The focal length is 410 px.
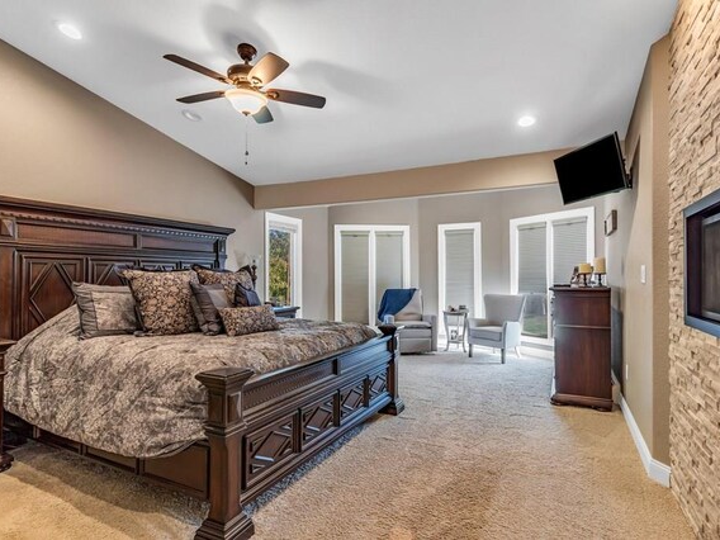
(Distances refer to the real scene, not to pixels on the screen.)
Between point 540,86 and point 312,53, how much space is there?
176cm

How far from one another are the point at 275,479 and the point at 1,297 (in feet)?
8.60

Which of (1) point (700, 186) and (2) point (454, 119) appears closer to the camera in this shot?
(1) point (700, 186)

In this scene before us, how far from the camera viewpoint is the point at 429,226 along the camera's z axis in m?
7.40

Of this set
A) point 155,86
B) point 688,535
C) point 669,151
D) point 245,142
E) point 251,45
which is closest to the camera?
point 688,535

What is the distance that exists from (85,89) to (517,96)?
381cm

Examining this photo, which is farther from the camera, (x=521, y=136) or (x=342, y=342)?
(x=521, y=136)

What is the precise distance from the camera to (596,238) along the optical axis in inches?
219

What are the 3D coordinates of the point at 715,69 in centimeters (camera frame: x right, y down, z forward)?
(156, -88, 175)

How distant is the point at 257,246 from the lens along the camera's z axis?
5881 mm

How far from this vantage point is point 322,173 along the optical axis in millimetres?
5256

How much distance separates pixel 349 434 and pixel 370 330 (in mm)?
856

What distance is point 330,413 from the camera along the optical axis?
9.45ft

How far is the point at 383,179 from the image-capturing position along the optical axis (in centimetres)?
507

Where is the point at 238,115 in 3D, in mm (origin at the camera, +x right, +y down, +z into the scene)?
(-1181, -1511, 4123)

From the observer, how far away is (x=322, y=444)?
273cm

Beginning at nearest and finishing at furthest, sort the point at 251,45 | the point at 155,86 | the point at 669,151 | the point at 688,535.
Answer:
1. the point at 688,535
2. the point at 669,151
3. the point at 251,45
4. the point at 155,86

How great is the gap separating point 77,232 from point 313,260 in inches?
149

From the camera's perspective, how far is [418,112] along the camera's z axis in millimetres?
3728

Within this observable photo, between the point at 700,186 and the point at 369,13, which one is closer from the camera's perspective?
the point at 700,186

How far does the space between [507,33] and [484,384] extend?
3.53m

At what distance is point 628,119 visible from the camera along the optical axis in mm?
3547

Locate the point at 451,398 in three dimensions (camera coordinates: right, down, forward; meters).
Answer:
(0.94, 1.30, 4.16)
